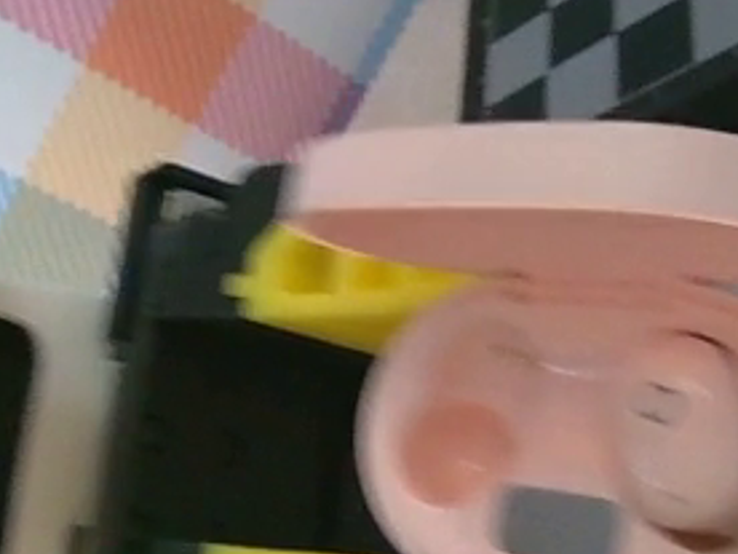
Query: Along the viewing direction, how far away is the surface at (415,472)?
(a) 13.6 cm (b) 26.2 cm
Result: a
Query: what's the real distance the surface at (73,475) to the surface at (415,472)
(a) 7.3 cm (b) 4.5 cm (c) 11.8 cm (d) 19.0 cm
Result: a
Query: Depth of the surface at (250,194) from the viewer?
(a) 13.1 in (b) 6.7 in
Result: b
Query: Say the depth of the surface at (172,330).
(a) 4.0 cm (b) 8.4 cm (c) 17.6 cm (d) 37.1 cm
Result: c
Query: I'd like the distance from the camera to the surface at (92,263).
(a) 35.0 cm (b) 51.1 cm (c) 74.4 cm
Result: c
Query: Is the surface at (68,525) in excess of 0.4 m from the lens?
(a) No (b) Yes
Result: a
